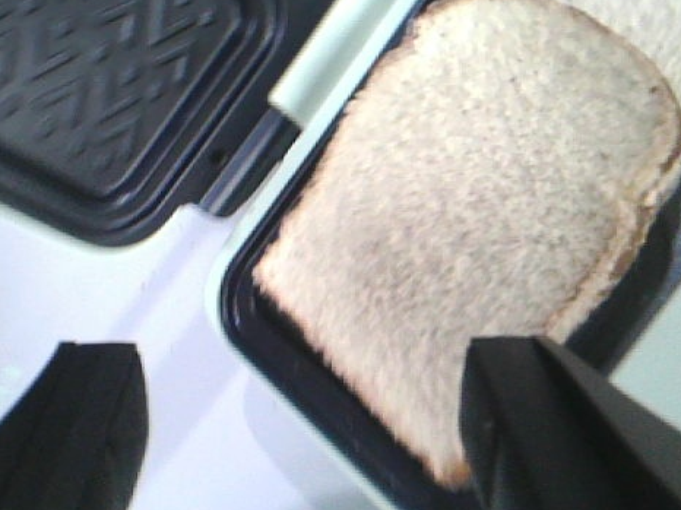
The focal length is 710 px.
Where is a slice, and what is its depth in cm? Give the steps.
Pixel: (488, 186)
Edge pixels: (342, 376), (607, 29)
Size in pixels = sqrt((607 - 342)^2 + (376 - 29)^2) = 437 px
True size: about 13.6 cm
Distance from the camera = focal length * true size / size in pixels = 710 * 13.6 / 437 = 22.1 cm
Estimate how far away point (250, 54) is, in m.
0.27
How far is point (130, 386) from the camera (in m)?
0.10
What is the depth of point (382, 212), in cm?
24.3
